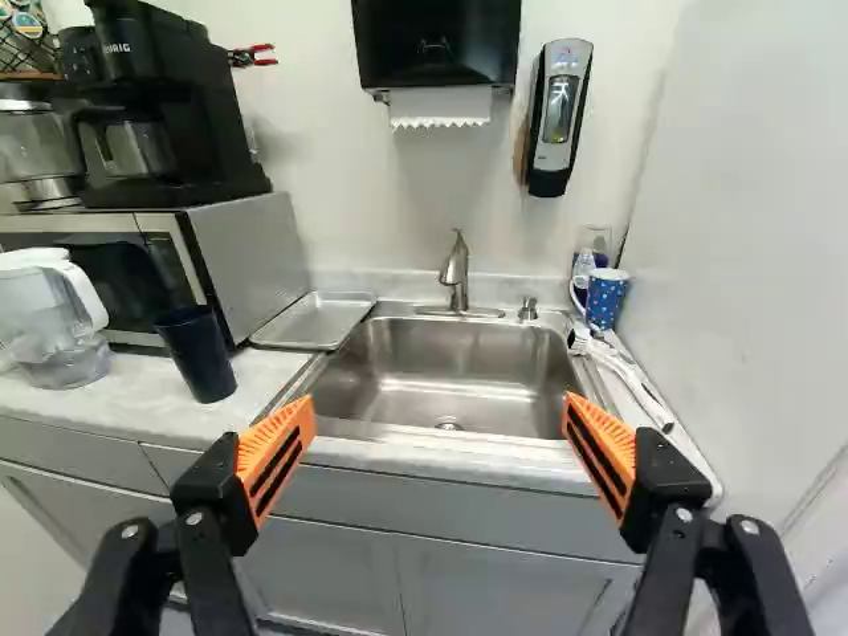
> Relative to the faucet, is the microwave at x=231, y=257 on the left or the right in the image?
left
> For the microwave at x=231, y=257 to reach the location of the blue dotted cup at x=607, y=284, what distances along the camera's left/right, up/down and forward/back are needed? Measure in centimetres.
85.3 cm right / 4.6 cm down / 7.4 cm forward
